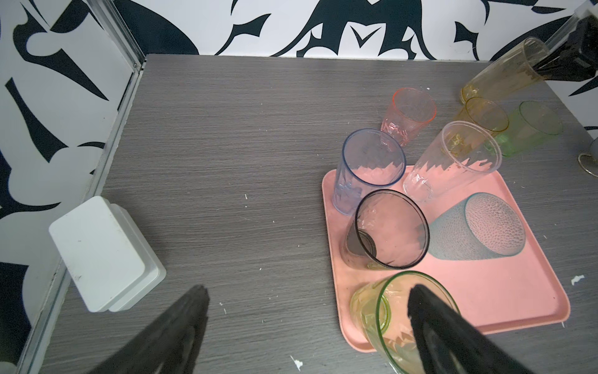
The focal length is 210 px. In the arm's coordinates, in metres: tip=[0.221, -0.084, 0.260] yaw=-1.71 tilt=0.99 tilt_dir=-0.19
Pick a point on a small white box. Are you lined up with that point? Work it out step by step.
Small white box: pixel (115, 268)
Where the gripper would land, going straight down: (290, 305)
Error right in the image ≈ -0.226 m
Error up in the image ≈ 0.040 m
Image right, in the arm's axes = (cos(yaw), sin(yaw)) = (cos(-1.71), sin(-1.71)) = (-0.139, -0.990)
Image up, in the arm's axes = (-sin(yaw), cos(yaw)) = (0.990, -0.139)
Move = error right × image right + error up × image up = -0.226 × (-0.139, -0.990) + 0.040 × (0.990, -0.139) = (0.071, 0.218) m
Goal = tip + move = (0.221, -0.084) + (0.071, 0.218) = (0.292, 0.134) m
Distance to move = √(0.071² + 0.218²) = 0.229 m
Lined up (within 0.02 m)? 0.229 ≥ 0.02, so no
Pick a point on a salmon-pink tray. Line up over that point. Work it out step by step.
Salmon-pink tray: pixel (507, 292)
Where the gripper would land, going straight down: (290, 305)
Error right in the image ≈ 0.357 m
Error up in the image ≈ 0.013 m
Image right, in the arm's axes = (cos(yaw), sin(yaw)) = (cos(-1.71), sin(-1.71)) = (-0.139, -0.990)
Image up, in the arm's axes = (-sin(yaw), cos(yaw)) = (0.990, -0.139)
Move = error right × image right + error up × image up = 0.357 × (-0.139, -0.990) + 0.013 × (0.990, -0.139) = (-0.037, -0.355) m
Goal = tip + move = (0.221, -0.084) + (-0.037, -0.355) = (0.184, -0.439) m
Distance to move = √((-0.037)² + (-0.355)²) = 0.357 m
Lined up already (within 0.02 m)? 0.357 ≥ 0.02, so no
